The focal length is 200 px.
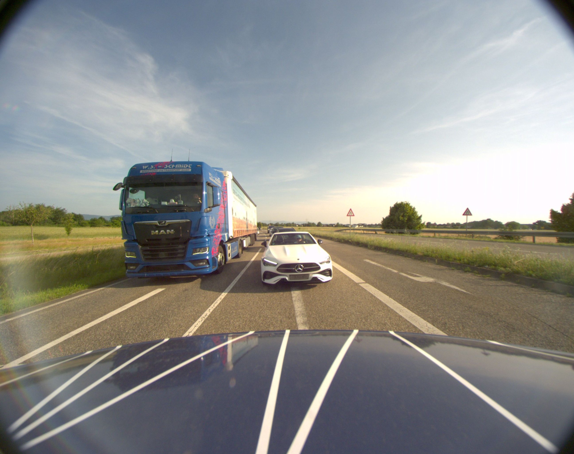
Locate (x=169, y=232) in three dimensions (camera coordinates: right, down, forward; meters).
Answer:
(-3.21, 0.09, 5.48)

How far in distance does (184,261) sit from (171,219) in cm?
119

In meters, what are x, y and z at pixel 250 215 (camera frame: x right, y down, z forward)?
(-2.96, -1.06, 15.80)

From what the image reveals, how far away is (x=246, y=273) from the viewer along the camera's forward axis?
7.55 meters

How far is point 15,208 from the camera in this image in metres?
19.1

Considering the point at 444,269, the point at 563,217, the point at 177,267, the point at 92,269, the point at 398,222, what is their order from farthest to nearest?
the point at 398,222 → the point at 563,217 → the point at 92,269 → the point at 444,269 → the point at 177,267

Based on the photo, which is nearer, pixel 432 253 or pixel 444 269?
pixel 444 269

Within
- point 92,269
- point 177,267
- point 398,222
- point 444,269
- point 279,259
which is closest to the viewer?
point 279,259

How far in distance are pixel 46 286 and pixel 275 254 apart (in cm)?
762

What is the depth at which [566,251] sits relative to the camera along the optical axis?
9872 millimetres

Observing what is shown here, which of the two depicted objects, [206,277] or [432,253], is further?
[432,253]

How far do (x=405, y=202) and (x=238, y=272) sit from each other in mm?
33361

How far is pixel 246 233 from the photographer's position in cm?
1324

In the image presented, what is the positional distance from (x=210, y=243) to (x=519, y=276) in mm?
8275

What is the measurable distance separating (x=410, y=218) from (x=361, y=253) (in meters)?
25.3

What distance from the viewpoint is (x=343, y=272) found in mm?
7162

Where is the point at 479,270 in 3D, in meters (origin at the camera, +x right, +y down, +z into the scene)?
(5.85, 1.25, 6.15)

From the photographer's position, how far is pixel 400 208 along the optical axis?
3244 cm

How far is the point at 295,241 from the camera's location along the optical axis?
7.08 metres

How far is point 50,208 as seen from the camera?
67.9ft

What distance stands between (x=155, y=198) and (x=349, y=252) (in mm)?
10281

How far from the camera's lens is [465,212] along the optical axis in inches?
716

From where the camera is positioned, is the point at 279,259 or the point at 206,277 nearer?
the point at 279,259
